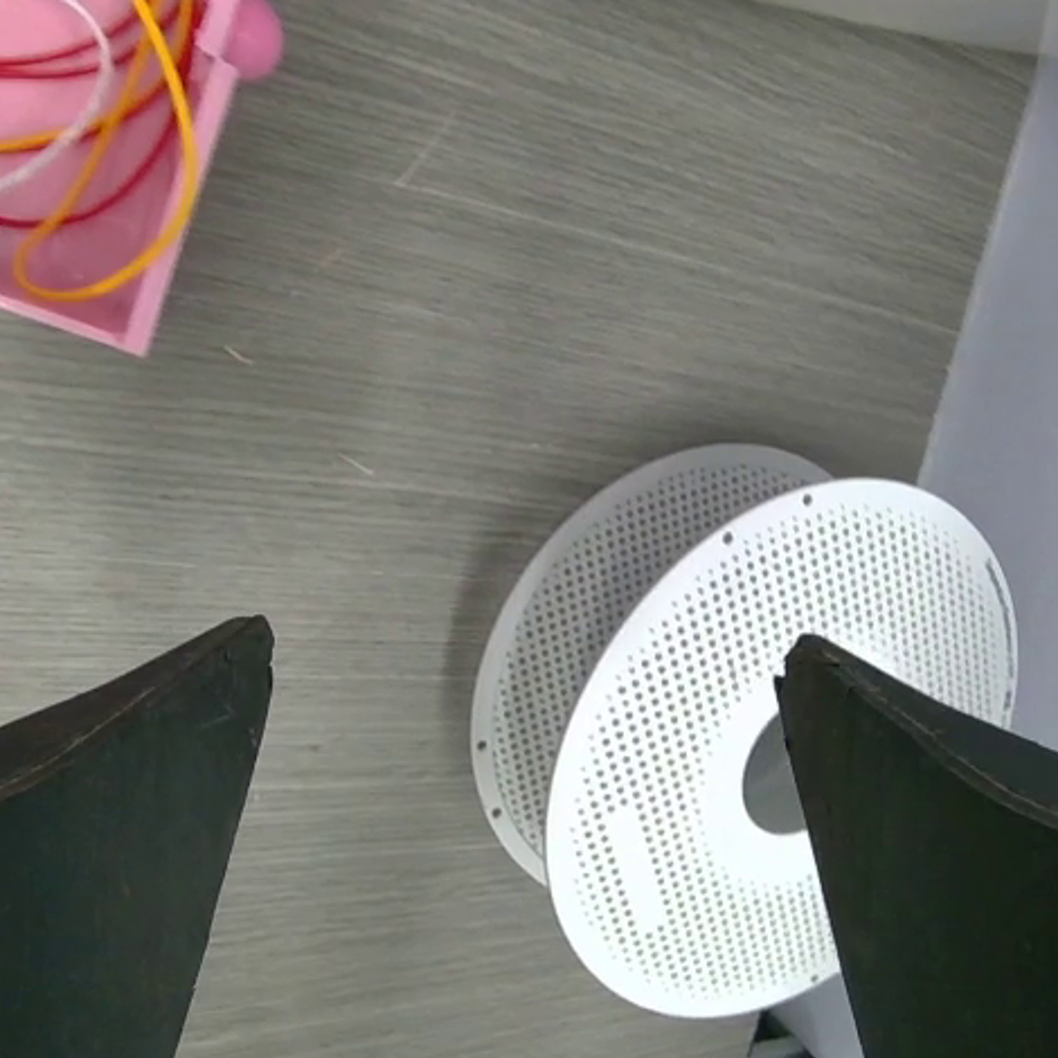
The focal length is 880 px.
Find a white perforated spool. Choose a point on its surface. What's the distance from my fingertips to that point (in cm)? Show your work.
Where the fingertips would meet: at (520, 646), depth ≈ 14.9 cm
White perforated spool: at (606, 557), depth ≈ 32.3 cm
Forward = object depth - fingertip depth = 32.3 - 14.9 = 17.4 cm
Right of the fingertips ≈ 2.8 cm
Down from the fingertips ≈ -1.2 cm
Distance = √(forward² + right² + down²) = √(17.4² + 2.8² + (-1.2)²) = 17.7 cm
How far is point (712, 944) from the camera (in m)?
0.300
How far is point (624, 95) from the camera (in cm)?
28.0
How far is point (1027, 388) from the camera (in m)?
0.381
